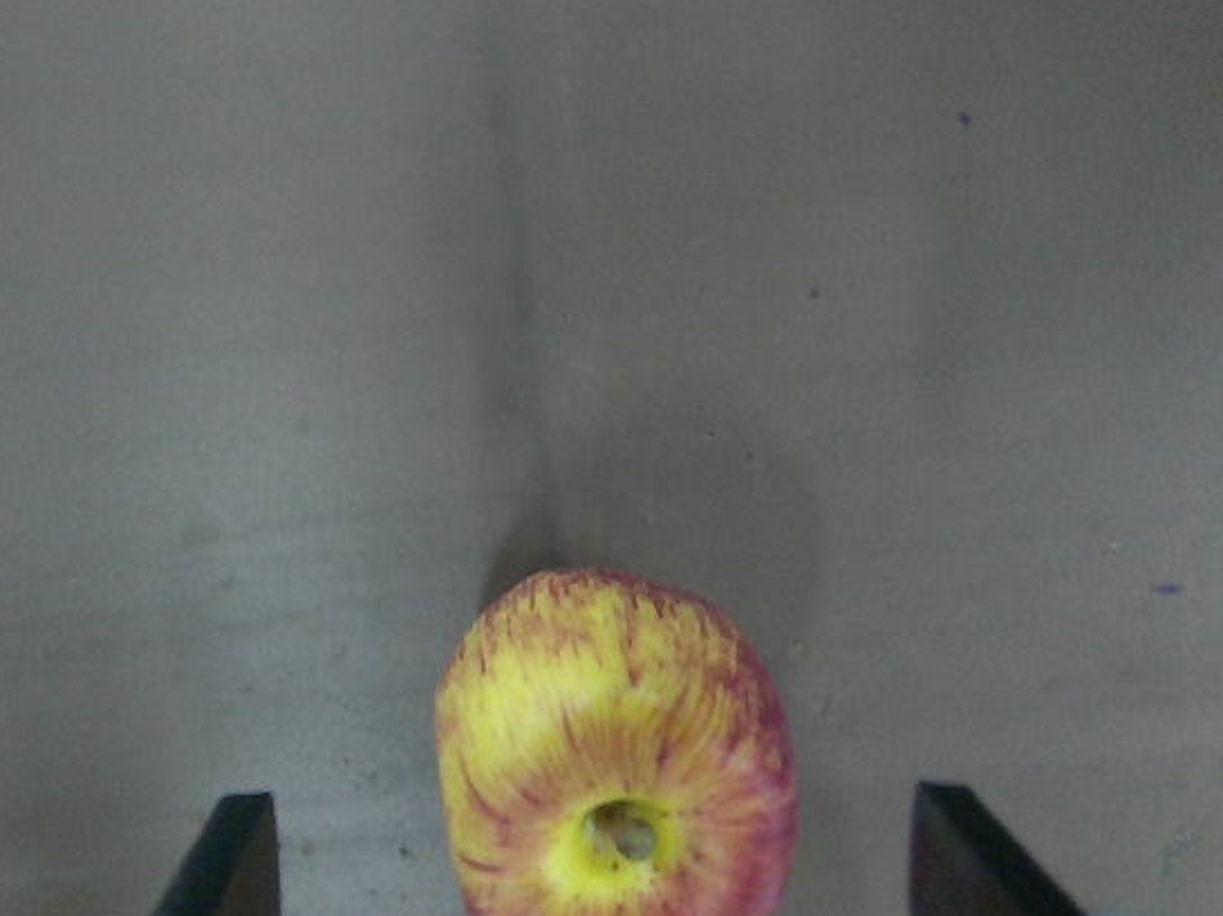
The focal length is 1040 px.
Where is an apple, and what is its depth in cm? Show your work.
Location: (619, 764)
Edges: (440, 772), (791, 772)
Size in the image = 791 - 440 = 351 px
True size ≈ 5.9 cm
Distance = focal length * true size / size in the image = 1040 * 5.9 / 351 = 17.5 cm
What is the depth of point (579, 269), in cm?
22.4
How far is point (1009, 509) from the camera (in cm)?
22.8
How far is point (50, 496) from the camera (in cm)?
23.0
